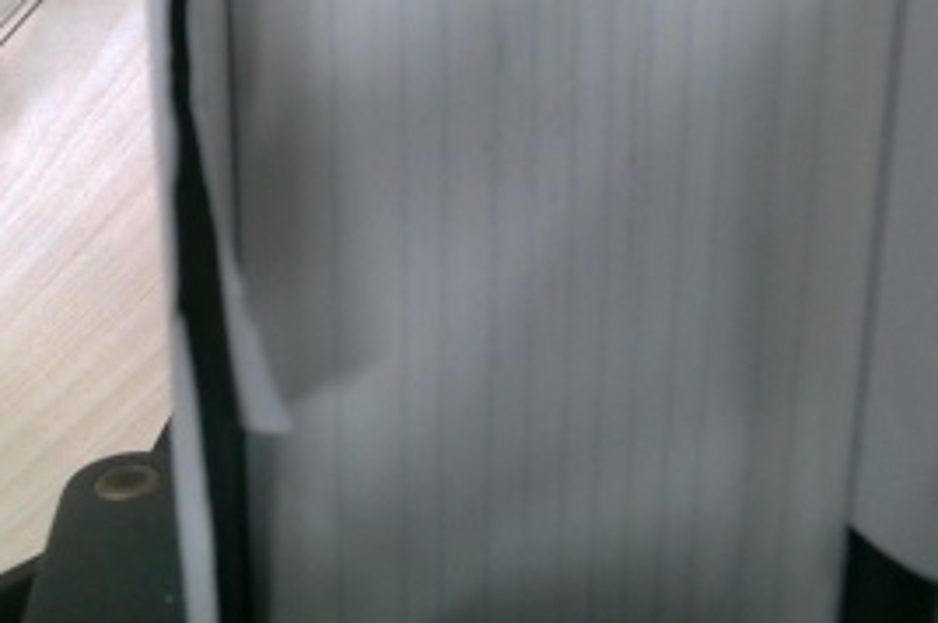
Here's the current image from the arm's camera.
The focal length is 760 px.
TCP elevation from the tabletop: 16.3 cm.
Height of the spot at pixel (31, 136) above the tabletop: 0.0 cm.
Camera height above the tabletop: 27.2 cm.
